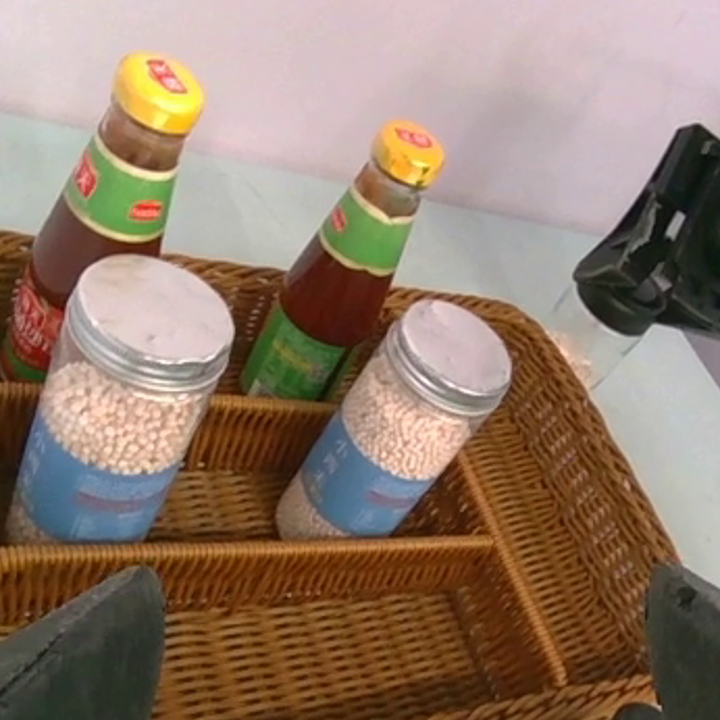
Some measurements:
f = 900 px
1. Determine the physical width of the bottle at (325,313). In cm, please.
~4.4 centimeters
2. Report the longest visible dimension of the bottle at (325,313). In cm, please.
~15.5 centimeters
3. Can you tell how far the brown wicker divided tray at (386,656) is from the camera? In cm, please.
~46.5 centimeters
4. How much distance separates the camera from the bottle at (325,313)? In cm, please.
~44.9 centimeters
